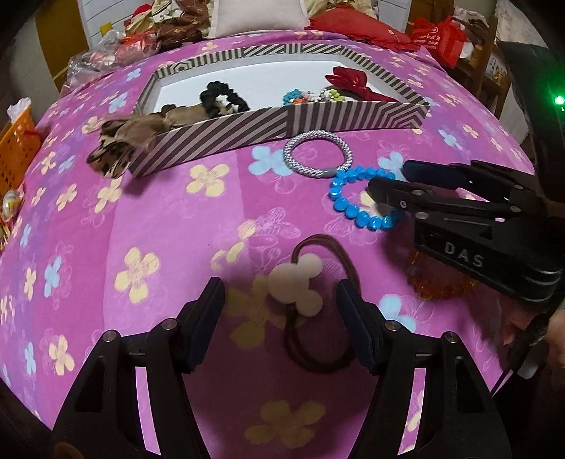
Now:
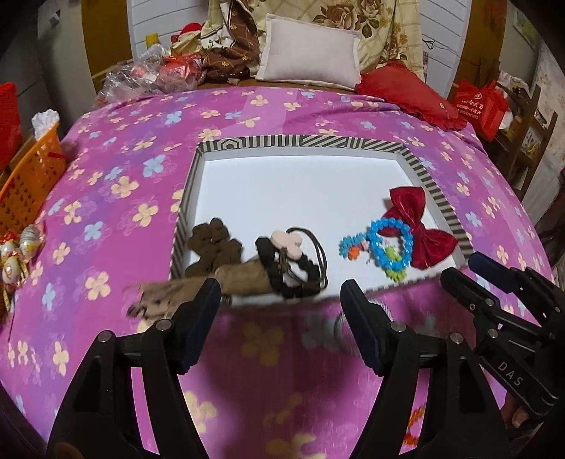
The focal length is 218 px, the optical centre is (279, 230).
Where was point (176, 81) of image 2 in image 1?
[134, 55]
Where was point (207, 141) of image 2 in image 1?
[161, 69]
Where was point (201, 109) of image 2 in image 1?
[158, 63]
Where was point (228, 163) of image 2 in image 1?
[181, 83]
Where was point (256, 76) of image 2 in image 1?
[208, 36]
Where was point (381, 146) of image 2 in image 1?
[320, 49]
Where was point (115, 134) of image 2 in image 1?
[82, 103]
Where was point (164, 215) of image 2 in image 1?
hidden
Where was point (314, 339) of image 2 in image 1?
[263, 167]
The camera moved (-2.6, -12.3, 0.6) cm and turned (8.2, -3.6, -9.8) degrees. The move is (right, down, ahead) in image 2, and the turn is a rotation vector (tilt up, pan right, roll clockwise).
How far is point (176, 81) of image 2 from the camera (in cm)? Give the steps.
Match in image 1: (134, 55)
Lens distortion: too large to triangulate
Estimated depth: about 57.4 cm
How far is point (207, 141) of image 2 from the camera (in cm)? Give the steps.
Match in image 1: (161, 69)
Lens distortion: too large to triangulate
Estimated depth: about 27.7 cm
